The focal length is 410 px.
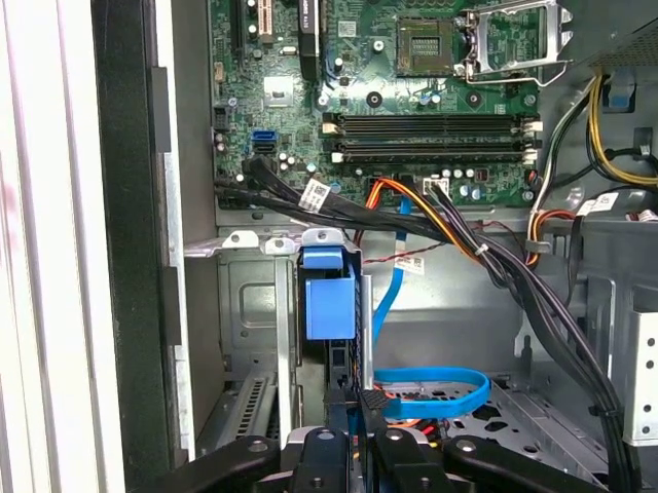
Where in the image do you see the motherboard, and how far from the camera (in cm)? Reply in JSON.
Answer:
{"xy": [411, 92], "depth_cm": 30.5}

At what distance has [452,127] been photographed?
0.992 feet

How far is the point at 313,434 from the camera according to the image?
0.115 m

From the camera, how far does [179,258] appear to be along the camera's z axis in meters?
0.162

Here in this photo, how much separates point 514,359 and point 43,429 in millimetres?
403

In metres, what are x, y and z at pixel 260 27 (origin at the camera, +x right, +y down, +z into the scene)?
(-0.047, -0.159, 0.285)

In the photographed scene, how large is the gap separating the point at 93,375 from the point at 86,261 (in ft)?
0.317

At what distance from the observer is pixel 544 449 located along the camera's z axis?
0.246 m

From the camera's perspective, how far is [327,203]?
0.800 feet

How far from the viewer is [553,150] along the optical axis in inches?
12.19

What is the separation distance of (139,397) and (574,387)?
27.8 cm

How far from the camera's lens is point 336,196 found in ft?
0.789

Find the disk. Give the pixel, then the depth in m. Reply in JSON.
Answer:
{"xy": [331, 302], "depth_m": 0.175}

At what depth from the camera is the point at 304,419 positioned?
0.185m

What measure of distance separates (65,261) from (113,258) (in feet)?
0.715

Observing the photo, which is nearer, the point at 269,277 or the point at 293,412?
the point at 293,412

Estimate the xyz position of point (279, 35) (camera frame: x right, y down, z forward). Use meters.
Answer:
(-0.035, -0.160, 0.298)

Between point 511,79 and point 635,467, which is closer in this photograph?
point 635,467
